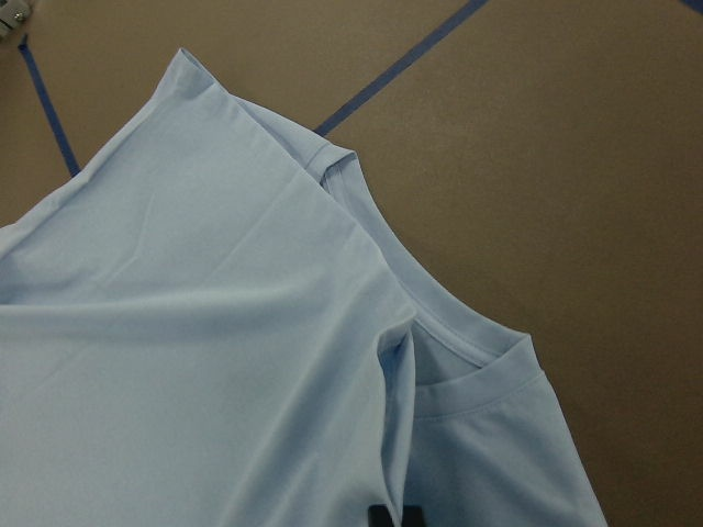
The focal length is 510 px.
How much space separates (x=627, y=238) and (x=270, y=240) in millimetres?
206

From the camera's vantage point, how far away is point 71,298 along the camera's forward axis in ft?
1.219

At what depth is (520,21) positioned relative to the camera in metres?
0.329

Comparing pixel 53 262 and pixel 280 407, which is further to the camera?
pixel 53 262

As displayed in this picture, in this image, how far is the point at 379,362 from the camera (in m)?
0.280

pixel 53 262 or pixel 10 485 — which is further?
pixel 53 262

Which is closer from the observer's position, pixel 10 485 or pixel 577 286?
pixel 577 286

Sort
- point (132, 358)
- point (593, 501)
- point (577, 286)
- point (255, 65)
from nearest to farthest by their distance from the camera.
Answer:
point (593, 501)
point (577, 286)
point (132, 358)
point (255, 65)

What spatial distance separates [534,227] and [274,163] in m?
0.177

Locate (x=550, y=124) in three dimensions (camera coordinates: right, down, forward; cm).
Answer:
(11.6, -8.1, 29.9)

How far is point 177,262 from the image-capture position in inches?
13.76

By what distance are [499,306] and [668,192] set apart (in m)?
0.105

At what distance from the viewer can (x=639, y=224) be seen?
0.263 m

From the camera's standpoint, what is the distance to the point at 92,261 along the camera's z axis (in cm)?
37.7

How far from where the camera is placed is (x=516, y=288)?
0.902ft

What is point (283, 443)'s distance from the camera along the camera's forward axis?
286 millimetres

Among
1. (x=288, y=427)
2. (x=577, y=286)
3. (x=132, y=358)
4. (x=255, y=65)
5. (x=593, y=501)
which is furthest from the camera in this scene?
(x=255, y=65)

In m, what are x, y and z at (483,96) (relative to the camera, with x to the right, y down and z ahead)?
(0.083, -0.105, 0.321)

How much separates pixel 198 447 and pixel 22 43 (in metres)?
0.483

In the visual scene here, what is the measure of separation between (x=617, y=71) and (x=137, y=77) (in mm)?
381

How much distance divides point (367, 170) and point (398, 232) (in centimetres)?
5.1

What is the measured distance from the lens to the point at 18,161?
46.8cm

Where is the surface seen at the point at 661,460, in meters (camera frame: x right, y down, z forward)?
(0.139, 0.089, 0.227)
